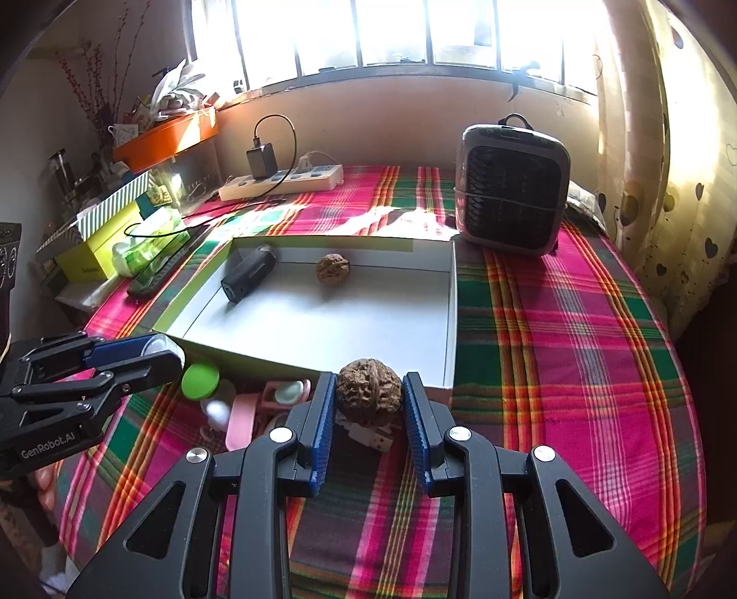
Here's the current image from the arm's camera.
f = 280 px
Q: Tell me the distance from the camera to pixel x=398, y=144. Reply in plain English.
A: The depth is 20.1 in.
Q: What's the distance to the walnut at x=367, y=391 from the camera position? Reply in plain English.
A: Maybe 4.1 in.
Q: Find the depth of pixel x=382, y=126. Reply in plain English.
A: Its depth is about 19.3 in.
Q: How much distance lies between pixel x=212, y=163 and the walnut at x=367, y=391, point to point? Reply in plain English.
A: That's roughly 28.1 in.
Q: Pixel x=541, y=198 is further than pixel x=420, y=457 by how much? Reply in plain English.
A: It's 5.4 in farther away.
Q: Estimate the distance that separates pixel x=382, y=126 and pixel x=420, y=457. Reply in plain English.
A: I get 23.1 in.
Q: i need the depth for pixel x=453, y=285
Reply in plain English.
A: Depth: 8.1 in.
Q: Which is at a greater distance from the camera, pixel x=503, y=465 or pixel x=212, y=163? Reply in plain English.
A: Pixel x=212, y=163 is the more distant one.
